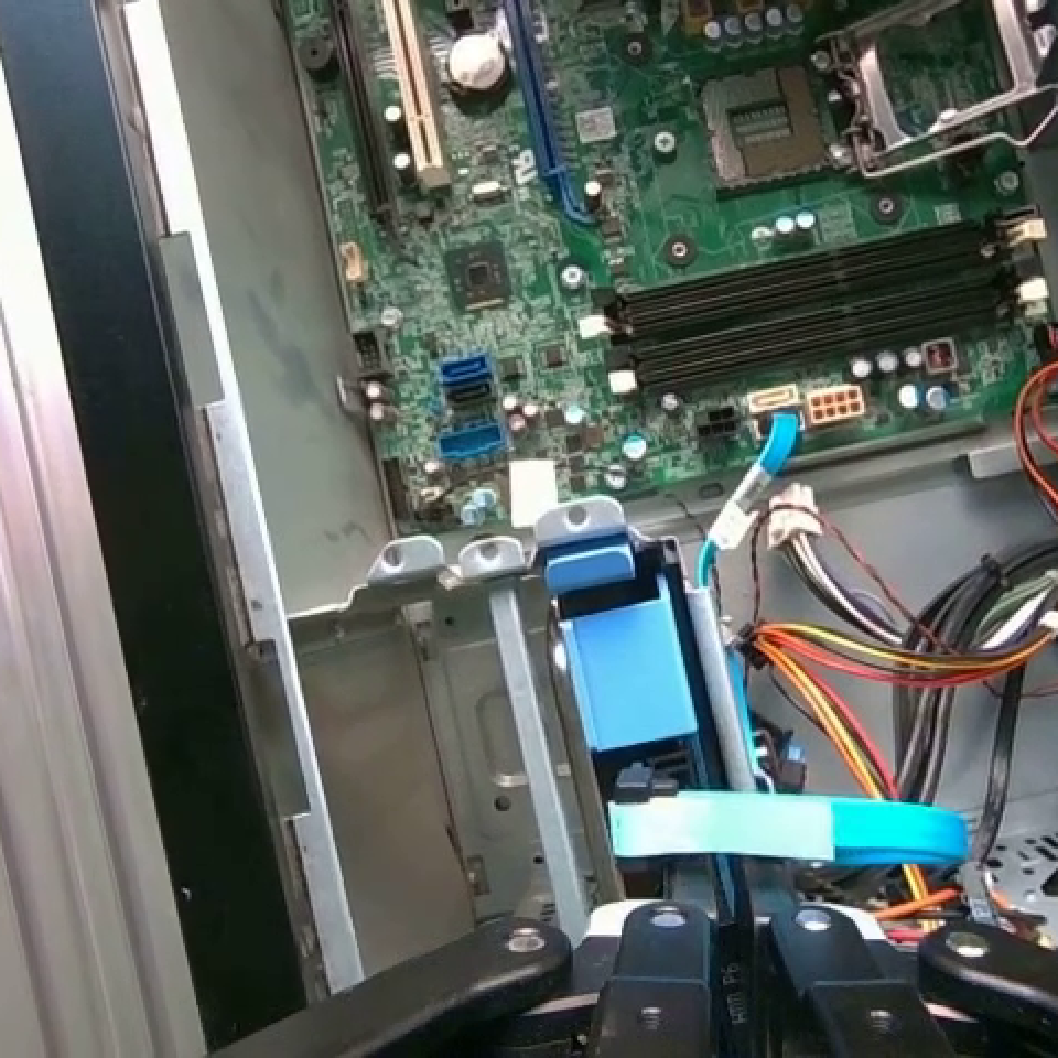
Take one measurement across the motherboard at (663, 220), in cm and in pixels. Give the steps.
True size ≈ 24.5 cm
Opposite edges: (340, 273), (1018, 162)
Size in pixels = sqrt((1018 - 340)^2 + (273 - 162)^2) = 687 px
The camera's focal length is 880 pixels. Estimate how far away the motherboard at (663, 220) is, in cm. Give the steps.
Distance from the camera = focal length * true size / size in pixels = 880 * 24.5 / 687 = 31.4 cm
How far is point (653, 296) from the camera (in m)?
0.306
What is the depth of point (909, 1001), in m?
0.089
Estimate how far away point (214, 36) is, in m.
0.252
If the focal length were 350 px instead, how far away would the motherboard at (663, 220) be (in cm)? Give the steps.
Distance from the camera = focal length * true size / size in pixels = 350 * 24.5 / 687 = 12.5 cm
